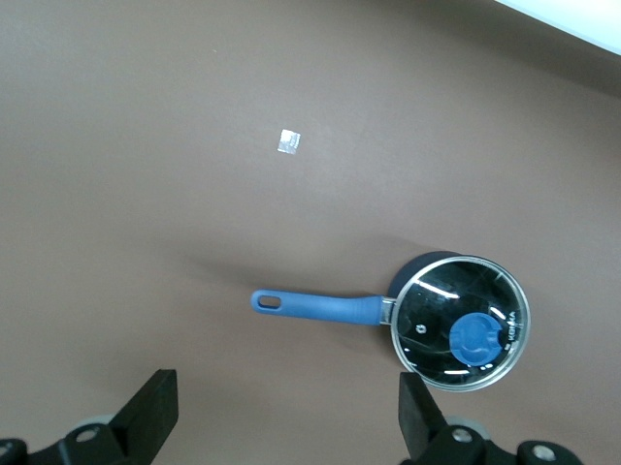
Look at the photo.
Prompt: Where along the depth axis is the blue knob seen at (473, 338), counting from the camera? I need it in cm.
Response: 41.9

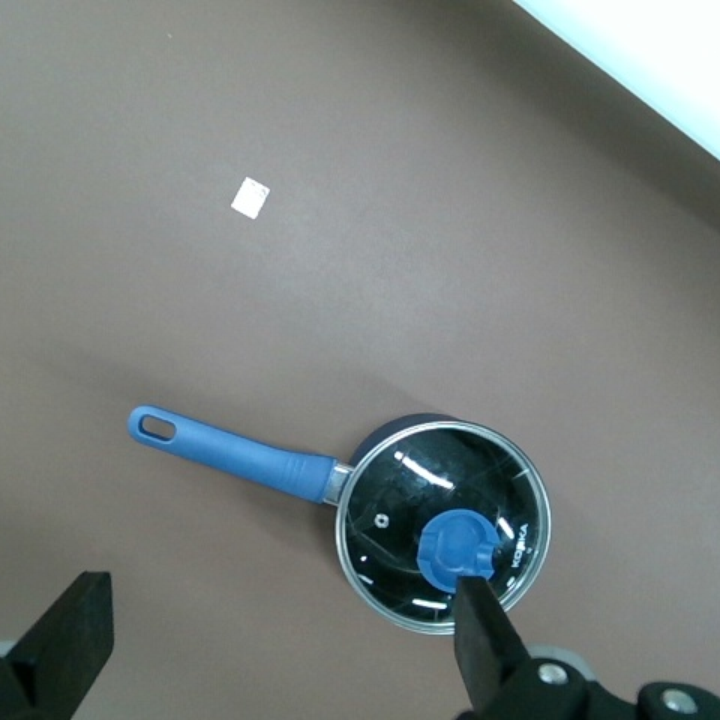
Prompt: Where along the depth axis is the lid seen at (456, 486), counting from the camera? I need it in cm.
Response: 48.8

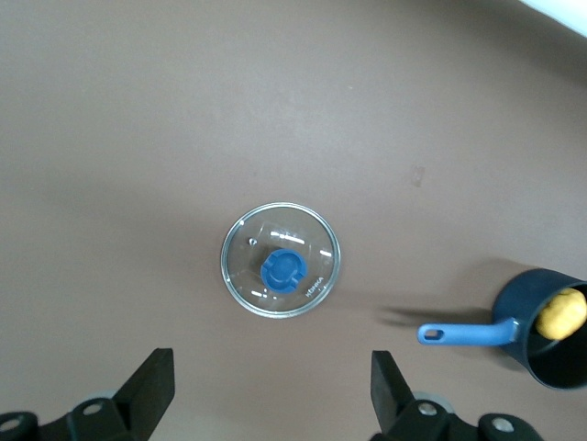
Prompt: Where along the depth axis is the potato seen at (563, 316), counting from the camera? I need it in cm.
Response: 54.1

